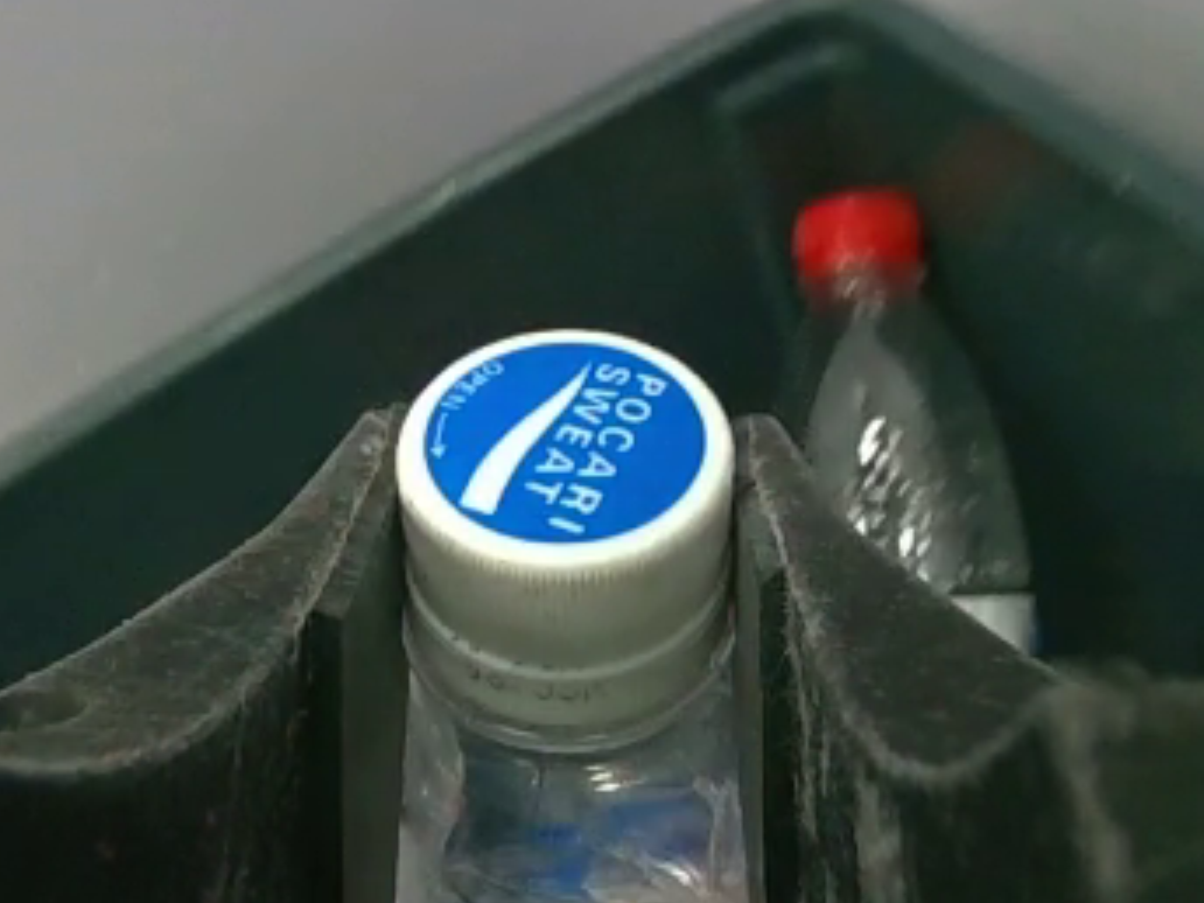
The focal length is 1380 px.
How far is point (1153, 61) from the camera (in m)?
0.32
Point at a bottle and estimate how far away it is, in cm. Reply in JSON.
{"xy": [572, 855], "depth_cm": 12.9}
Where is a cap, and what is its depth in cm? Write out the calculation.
Position in the image: (561, 456)
Opposite edges: (563, 330), (563, 733)
Apparent span = 733 - 330 = 403 px
Real span ~ 3.7 cm
Depth = focal length * real span / apparent span = 1380 * 3.7 / 403 = 12.7 cm
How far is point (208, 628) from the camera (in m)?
0.09
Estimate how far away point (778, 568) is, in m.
0.10
